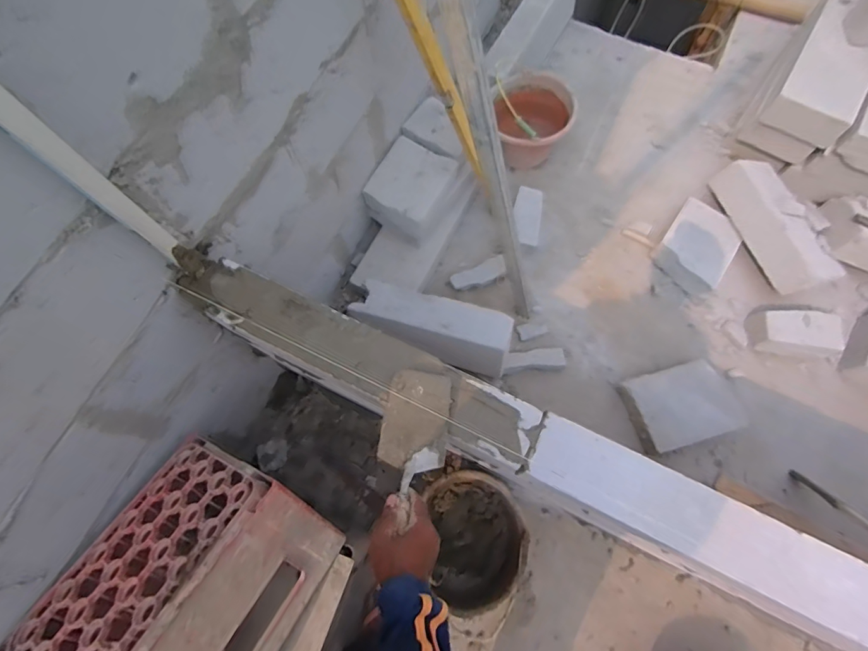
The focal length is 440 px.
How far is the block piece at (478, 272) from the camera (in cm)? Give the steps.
Edge pixels: (451, 286), (505, 262)
Real size ≈ 17.8 cm
Size in the image = √((505 - 451)² + (286 - 262)²) = 59 px
Depth = focal length × real size / size in the image = 440 × 17.8 / 59 = 132.7 cm
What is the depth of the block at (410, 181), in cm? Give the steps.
Edge pixels: (426, 148), (382, 224)
Real size ≈ 26.1 cm
Size in the image = √((426 - 382)² + (224 - 148)²) = 88 px
Depth = focal length × real size / size in the image = 440 × 26.1 / 88 = 130.5 cm
